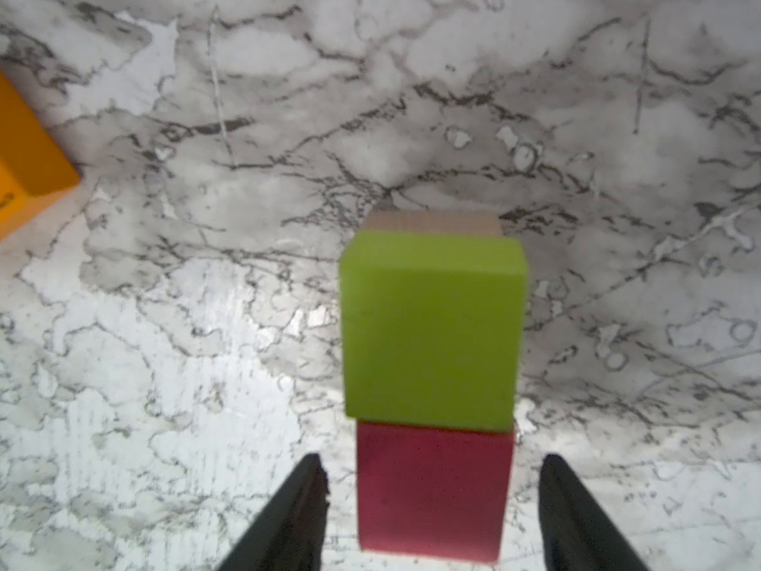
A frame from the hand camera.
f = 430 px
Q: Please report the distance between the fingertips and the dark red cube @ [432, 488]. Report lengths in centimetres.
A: About 1.4 centimetres.
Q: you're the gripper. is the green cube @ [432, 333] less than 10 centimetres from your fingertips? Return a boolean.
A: True
